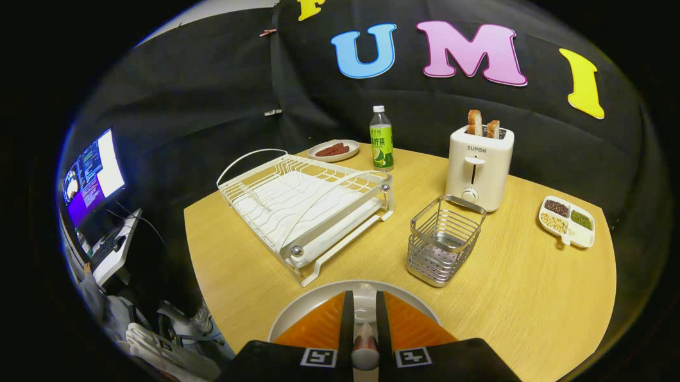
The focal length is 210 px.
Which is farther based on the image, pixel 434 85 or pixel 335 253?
pixel 434 85

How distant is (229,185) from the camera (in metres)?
0.53

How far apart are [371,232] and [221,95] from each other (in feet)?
3.45

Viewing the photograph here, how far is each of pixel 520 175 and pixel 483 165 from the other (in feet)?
1.35

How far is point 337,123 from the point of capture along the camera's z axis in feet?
3.13

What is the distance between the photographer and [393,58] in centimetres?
60.4

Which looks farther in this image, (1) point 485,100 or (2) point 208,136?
(2) point 208,136

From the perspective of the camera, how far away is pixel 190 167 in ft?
2.81

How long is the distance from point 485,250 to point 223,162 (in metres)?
1.14

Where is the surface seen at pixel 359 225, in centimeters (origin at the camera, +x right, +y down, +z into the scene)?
(3.5, 7.4, 38.1)

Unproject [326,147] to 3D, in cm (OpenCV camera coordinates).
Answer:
(-5.6, -20.1, 83.2)

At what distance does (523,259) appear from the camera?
213 mm

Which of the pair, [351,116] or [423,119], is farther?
[351,116]

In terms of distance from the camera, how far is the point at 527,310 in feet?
0.45

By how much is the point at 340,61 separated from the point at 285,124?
0.52m

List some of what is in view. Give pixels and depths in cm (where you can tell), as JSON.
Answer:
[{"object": "toaster", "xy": [479, 166], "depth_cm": 31.2}, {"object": "wire basket", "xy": [445, 240]}, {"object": "rack", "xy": [305, 205]}, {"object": "small dish", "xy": [333, 150], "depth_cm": 76.4}, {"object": "bottle", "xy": [381, 138], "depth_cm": 53.0}, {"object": "plate", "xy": [298, 308], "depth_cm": 21.7}]

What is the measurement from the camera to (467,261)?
0.25 m

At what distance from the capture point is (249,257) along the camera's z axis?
14.21 inches
